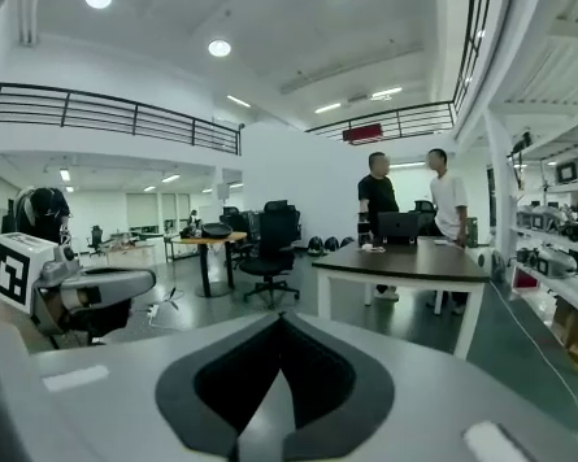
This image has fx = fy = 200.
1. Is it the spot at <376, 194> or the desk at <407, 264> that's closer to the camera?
The desk at <407, 264>
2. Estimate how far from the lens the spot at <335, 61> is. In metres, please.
About 4.915 metres
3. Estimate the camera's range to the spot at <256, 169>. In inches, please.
About 199.4 inches
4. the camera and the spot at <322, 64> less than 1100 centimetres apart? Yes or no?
Yes
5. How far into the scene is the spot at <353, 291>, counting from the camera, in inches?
About 90.7 inches
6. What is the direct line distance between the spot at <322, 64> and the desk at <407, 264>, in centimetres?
About 696.8 centimetres
